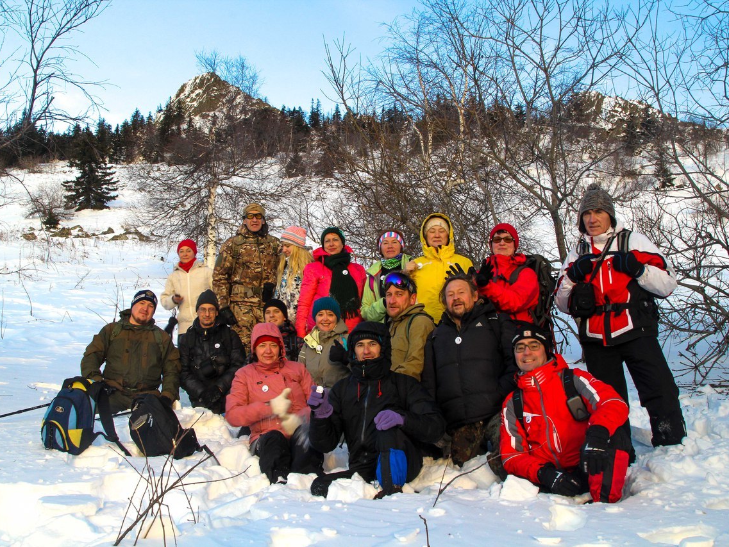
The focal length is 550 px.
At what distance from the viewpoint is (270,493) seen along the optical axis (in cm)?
312

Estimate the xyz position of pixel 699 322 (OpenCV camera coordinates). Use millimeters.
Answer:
(3426, 505, 5713)

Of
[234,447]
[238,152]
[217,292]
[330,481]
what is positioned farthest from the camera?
[238,152]

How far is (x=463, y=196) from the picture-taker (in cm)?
739

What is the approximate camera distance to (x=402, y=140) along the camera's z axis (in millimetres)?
7036

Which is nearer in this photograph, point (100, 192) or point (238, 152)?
point (238, 152)

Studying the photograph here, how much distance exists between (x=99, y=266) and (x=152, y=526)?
16.7 metres

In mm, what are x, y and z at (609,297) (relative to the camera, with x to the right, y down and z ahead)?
(1653, 160, 3752)

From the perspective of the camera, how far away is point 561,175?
249 inches

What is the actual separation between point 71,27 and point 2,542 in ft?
12.2

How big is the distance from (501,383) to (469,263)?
1285 millimetres

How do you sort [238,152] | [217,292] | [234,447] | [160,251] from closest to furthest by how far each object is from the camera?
1. [234,447]
2. [217,292]
3. [238,152]
4. [160,251]

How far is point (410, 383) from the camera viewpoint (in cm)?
377

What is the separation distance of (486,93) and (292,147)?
1230cm

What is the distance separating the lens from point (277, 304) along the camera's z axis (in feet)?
17.5

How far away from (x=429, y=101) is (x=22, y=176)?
4.61 meters

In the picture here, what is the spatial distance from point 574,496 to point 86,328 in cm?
880

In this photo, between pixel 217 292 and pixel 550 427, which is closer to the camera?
pixel 550 427

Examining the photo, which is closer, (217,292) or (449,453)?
(449,453)

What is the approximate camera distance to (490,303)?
397 centimetres

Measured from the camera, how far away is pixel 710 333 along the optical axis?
17.7 ft

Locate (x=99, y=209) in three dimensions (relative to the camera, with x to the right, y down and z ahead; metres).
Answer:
(-14.71, -3.55, 30.14)

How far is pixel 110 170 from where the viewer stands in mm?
33248
